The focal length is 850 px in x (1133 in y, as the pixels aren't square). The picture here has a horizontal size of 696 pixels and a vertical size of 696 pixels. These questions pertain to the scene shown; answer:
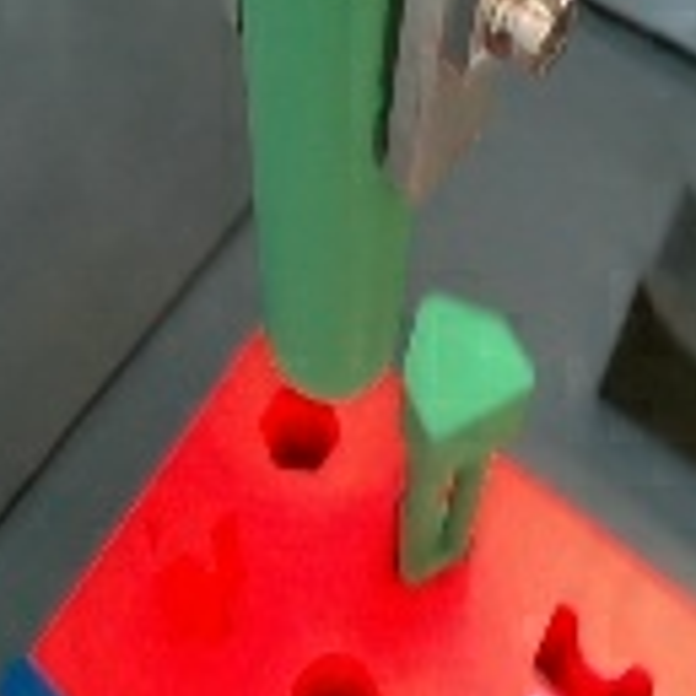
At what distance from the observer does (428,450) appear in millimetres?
280

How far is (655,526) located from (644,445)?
0.112ft

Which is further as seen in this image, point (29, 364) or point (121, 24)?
point (121, 24)

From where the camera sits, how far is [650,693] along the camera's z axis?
1.142ft

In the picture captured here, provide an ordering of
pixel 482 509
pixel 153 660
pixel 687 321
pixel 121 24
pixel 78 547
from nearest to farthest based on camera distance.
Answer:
pixel 153 660, pixel 482 509, pixel 78 547, pixel 121 24, pixel 687 321

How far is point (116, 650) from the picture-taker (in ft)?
1.12

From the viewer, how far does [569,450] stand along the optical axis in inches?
17.68

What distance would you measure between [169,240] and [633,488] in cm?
26.4

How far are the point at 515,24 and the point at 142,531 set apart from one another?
29.1 cm

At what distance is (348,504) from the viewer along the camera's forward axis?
1.229 feet

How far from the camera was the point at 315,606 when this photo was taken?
354 mm

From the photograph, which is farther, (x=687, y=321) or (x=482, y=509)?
(x=687, y=321)

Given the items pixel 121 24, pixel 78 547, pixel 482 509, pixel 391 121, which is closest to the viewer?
pixel 391 121

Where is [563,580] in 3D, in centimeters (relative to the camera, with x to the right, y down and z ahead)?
(8.8, 7.1, 36.4)

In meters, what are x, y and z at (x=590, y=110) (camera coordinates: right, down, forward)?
(0.160, -0.119, 0.562)

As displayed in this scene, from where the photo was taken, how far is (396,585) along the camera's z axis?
14.17 inches

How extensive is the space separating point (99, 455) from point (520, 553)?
0.21 meters

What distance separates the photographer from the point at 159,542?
308mm

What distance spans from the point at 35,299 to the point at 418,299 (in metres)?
0.21

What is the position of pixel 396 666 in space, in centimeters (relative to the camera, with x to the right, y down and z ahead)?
(1.8, 9.3, 34.6)

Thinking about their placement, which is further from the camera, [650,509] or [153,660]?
[650,509]

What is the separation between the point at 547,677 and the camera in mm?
385

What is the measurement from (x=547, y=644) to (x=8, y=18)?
0.34 meters
